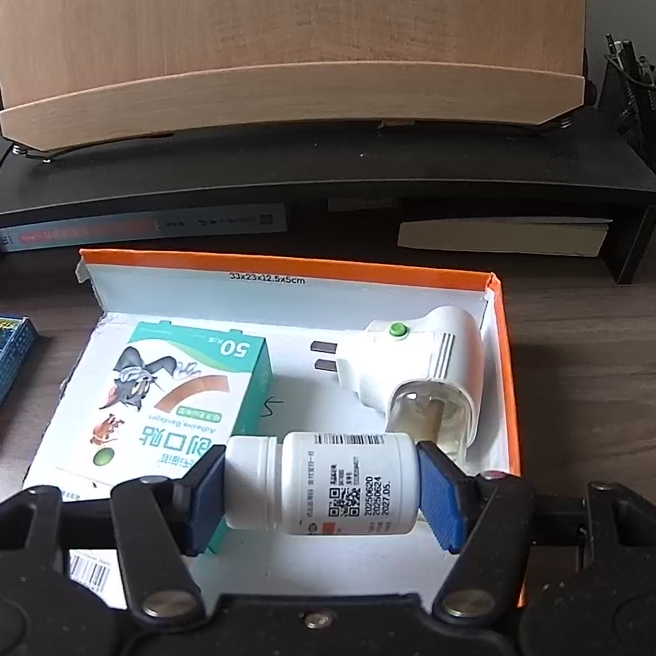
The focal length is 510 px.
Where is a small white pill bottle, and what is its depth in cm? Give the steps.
Pixel: (306, 485)
Edge pixels: (321, 433), (321, 535)
Apparent size = 535 − 433 = 102 px
True size ≈ 2.7 cm
Distance = focal length × true size ÷ apparent size = 510 × 2.7 ÷ 102 = 13.5 cm
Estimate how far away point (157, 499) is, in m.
0.096
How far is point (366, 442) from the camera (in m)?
0.136
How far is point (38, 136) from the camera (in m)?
0.282
